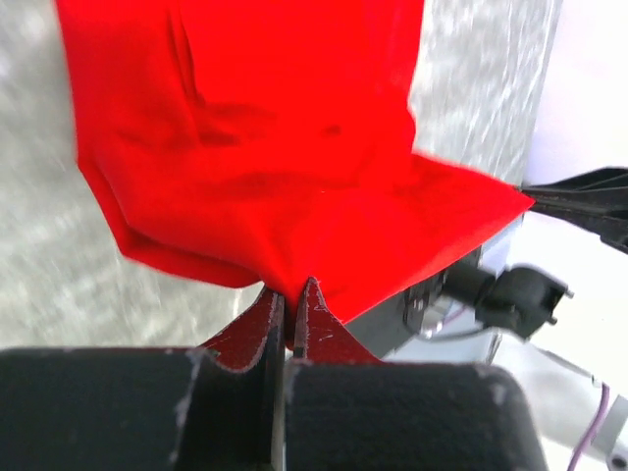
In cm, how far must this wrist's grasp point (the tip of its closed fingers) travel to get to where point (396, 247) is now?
7.4

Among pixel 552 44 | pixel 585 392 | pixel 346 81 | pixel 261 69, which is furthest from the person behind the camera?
pixel 585 392

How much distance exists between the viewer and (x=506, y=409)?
0.101 ft

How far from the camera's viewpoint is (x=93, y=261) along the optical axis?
227mm

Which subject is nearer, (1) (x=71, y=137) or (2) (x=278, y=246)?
(2) (x=278, y=246)

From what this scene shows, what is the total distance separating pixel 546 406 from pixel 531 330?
0.744 m

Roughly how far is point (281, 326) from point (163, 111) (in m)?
0.175

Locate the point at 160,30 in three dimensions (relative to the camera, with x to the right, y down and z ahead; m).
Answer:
(-0.082, -0.112, 0.206)

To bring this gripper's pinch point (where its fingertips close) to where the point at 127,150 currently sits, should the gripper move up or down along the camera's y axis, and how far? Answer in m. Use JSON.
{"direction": "up", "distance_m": 0.064}

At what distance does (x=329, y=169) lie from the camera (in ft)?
0.956

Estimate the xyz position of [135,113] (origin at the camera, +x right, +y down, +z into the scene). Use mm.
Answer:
(-98, -69, 211)

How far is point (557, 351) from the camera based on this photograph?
45.7 centimetres

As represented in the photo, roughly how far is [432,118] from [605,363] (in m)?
0.336

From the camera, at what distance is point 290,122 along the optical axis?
0.279m

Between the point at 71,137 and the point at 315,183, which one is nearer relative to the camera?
the point at 71,137

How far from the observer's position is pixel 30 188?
7.61 inches

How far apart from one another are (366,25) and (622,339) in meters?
0.439

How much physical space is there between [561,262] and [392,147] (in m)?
0.590

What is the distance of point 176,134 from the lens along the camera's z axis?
0.225 m

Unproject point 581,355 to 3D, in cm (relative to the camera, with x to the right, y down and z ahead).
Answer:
(31.0, 13.6, 43.8)

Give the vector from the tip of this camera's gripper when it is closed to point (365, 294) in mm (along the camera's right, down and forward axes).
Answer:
(30, 8, 26)

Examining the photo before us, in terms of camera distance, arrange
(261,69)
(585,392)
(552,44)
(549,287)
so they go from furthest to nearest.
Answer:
(585,392)
(552,44)
(549,287)
(261,69)

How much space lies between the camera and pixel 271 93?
26.3cm

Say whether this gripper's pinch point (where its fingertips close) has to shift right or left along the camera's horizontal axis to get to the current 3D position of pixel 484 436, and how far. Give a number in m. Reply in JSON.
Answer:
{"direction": "right", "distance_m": 0.019}

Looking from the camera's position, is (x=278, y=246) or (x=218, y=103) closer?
(x=278, y=246)

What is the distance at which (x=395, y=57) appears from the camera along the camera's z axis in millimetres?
332

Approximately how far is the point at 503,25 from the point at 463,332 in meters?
0.531
